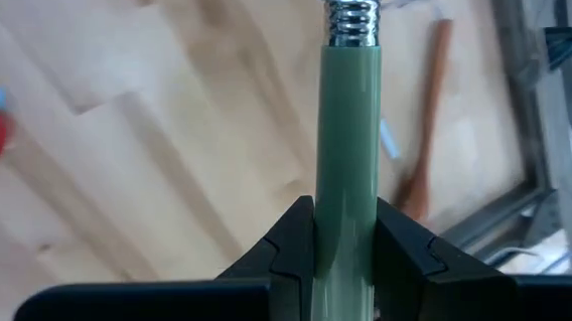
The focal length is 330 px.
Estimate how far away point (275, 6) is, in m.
0.254
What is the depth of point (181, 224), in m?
0.277
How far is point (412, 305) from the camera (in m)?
0.067
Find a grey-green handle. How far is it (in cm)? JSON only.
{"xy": [350, 64], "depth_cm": 8.0}
